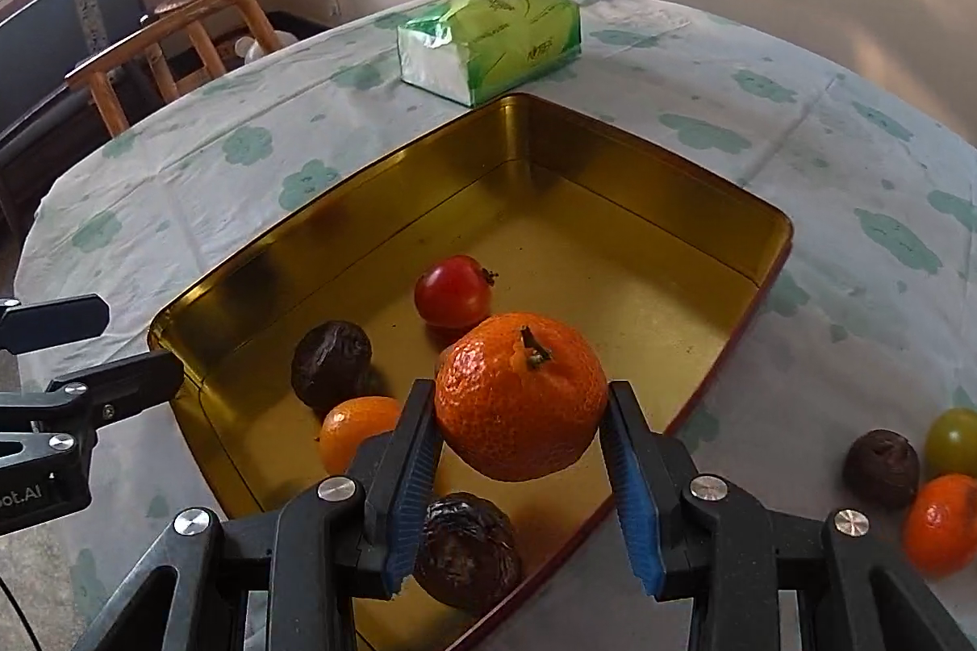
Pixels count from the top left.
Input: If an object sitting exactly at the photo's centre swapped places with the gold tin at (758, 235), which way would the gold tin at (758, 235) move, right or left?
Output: left
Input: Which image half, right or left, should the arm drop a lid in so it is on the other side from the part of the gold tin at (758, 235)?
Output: left
